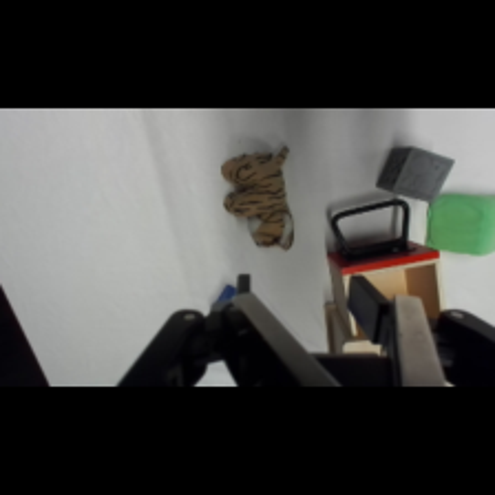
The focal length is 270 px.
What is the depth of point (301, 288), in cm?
43.6
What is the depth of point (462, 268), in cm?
41.4
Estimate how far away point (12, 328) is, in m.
0.501
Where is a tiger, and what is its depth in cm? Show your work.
Location: (259, 199)
Edges: (254, 153), (260, 245)
Apparent span = sqrt((260 - 254)^2 + (245 - 153)^2) = 92 px
Actual span: about 12.1 cm
Distance = focal length * actual span / apparent span = 270 * 12.1 / 92 = 35.5 cm
